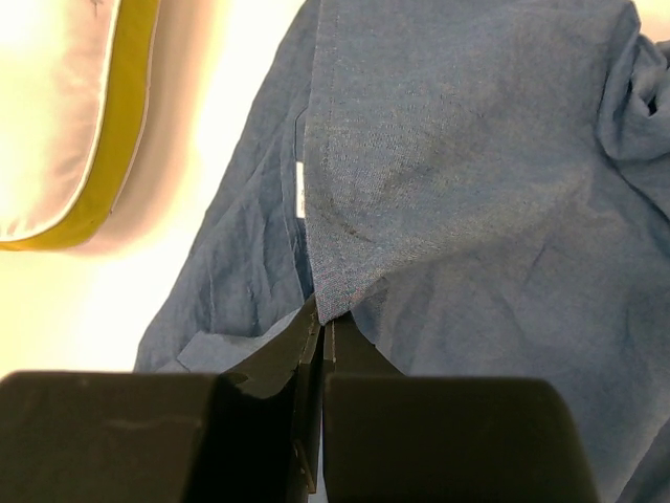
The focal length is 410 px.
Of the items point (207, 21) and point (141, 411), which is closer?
point (141, 411)

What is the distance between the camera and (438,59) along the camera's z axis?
0.214 meters

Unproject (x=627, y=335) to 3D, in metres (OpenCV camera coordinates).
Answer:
(0.186, 0.057, 0.267)

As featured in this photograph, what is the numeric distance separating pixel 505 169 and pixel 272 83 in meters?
0.166

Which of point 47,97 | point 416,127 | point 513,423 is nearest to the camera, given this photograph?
point 513,423

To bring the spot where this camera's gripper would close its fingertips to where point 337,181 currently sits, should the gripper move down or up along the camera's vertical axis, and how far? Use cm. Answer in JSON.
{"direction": "up", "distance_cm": 4.9}

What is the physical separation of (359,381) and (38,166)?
284 mm

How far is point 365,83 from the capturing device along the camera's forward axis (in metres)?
0.202

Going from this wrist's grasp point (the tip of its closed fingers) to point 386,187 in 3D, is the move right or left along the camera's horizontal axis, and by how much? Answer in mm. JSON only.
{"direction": "right", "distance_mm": 25}

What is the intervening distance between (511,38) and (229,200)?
0.206 metres

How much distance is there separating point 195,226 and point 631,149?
301 mm

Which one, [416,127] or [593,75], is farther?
[593,75]

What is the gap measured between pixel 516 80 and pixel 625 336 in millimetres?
180

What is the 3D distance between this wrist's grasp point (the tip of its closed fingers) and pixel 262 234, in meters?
0.149

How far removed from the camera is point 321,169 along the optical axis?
0.182m

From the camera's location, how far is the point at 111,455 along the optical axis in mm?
30

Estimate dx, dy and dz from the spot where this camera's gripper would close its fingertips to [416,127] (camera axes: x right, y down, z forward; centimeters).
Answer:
(4.0, -7.7, 4.8)

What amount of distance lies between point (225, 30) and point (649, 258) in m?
0.326

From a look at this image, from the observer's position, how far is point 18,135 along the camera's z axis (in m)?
0.239

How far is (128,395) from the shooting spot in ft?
0.107

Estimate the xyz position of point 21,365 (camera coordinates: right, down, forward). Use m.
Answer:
(-0.262, 0.094, 0.329)

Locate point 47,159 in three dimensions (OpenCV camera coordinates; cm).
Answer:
(-17.7, -5.3, 24.2)

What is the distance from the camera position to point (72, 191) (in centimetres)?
24.7

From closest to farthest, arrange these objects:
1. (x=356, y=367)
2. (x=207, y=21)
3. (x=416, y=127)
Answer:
(x=356, y=367)
(x=416, y=127)
(x=207, y=21)

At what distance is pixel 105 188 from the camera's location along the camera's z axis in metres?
0.264

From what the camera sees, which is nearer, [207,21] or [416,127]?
[416,127]

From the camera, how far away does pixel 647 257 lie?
26.4cm
